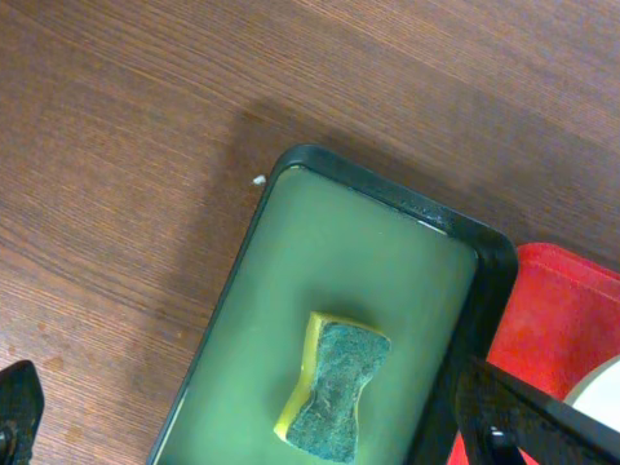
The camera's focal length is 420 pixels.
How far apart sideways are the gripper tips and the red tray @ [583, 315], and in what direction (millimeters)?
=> Right: 270mm
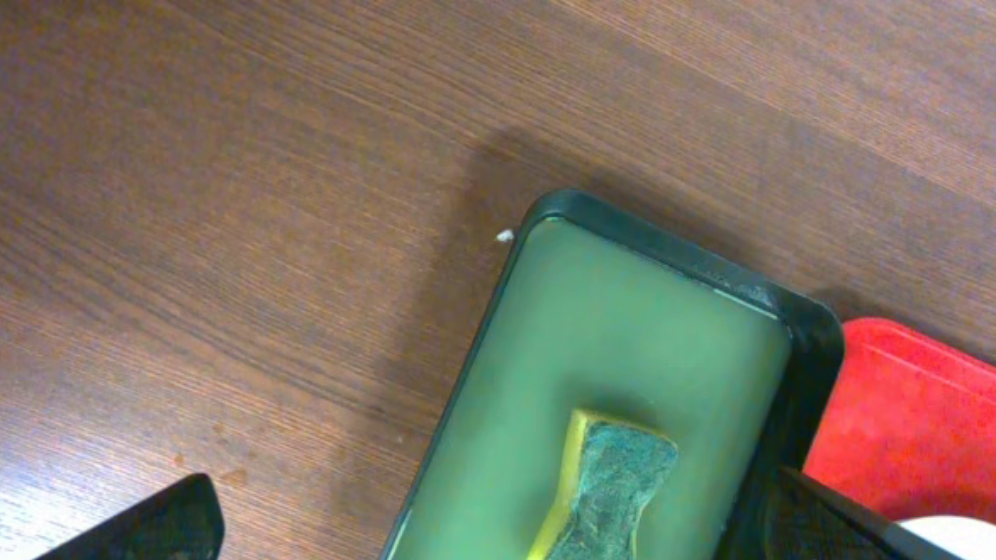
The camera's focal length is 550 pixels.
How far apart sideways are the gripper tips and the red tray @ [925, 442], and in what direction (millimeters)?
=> Right: 265mm
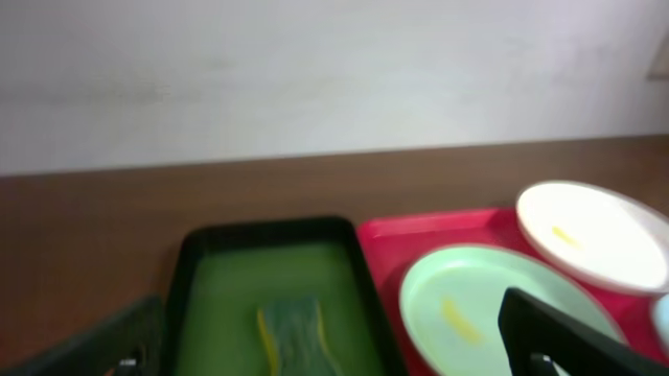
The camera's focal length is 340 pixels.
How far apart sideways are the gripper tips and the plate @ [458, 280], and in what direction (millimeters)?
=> Right: 132mm
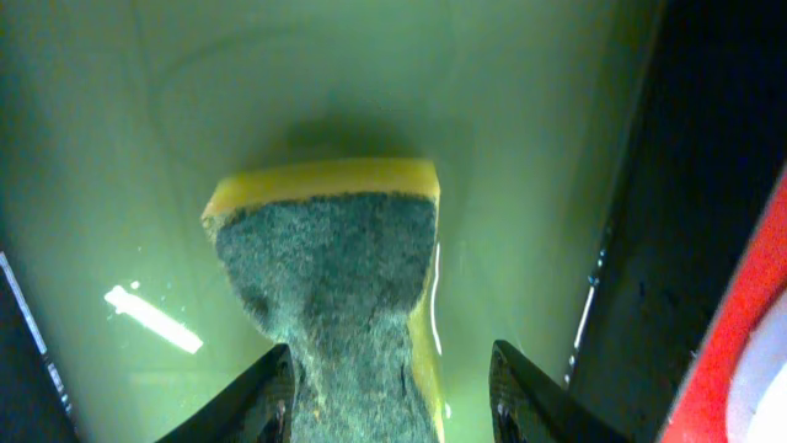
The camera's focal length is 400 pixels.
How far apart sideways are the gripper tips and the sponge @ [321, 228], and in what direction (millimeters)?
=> Left: 15mm
